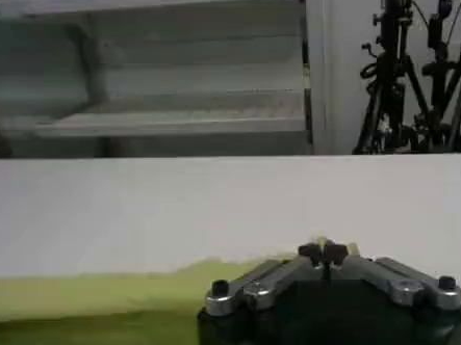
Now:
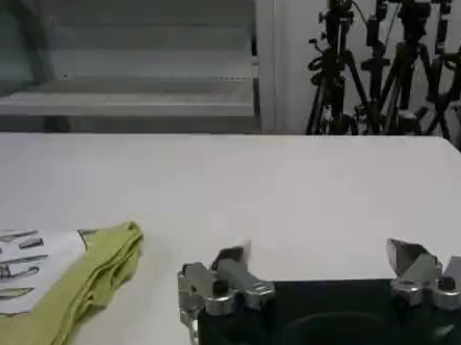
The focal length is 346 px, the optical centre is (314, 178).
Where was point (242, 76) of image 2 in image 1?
[293, 87]
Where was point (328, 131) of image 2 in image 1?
[383, 145]
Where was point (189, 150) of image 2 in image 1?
[238, 176]
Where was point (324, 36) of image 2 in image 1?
[378, 40]
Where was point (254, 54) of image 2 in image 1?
[305, 64]
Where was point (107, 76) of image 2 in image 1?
[156, 94]
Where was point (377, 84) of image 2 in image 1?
[440, 90]
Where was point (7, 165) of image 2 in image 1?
[44, 198]
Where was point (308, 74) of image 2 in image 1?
[361, 82]
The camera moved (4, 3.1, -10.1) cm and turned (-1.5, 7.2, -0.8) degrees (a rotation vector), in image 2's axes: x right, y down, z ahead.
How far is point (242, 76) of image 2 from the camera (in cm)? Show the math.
In image 1: (293, 87)
Lens distortion: small
Corrected for the turn = (293, 87) rotated by (1.5, -7.2, 0.8) degrees = (250, 75)
Shift in x = 250 - 242 = 8 px, too small to triangulate
Depth: about 140.3 cm
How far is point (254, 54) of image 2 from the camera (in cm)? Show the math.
In image 1: (305, 64)
Lens distortion: small
Corrected for the turn = (305, 64) rotated by (1.5, -7.2, 0.8) degrees = (263, 52)
Shift in x = 263 - 254 = 9 px, too small to triangulate
Depth: about 92.3 cm
